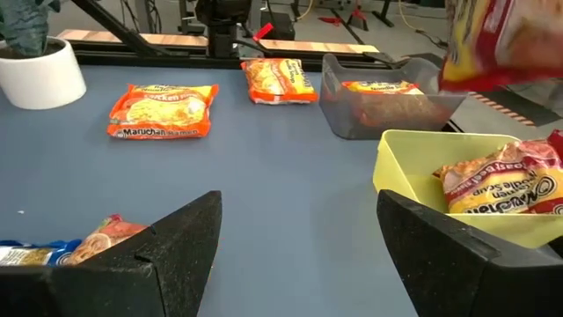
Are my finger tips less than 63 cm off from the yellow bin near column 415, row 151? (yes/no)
yes
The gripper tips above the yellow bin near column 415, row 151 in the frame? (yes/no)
No.
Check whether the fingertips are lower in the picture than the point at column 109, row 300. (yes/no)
No.
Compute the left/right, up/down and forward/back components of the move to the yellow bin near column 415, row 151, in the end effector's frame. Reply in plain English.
Go 15.0 cm right, 5.9 cm down and 23.1 cm forward.
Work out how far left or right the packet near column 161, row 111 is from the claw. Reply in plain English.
Approximately 16.8 cm left.
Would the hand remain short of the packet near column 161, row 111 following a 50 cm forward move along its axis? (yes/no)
no
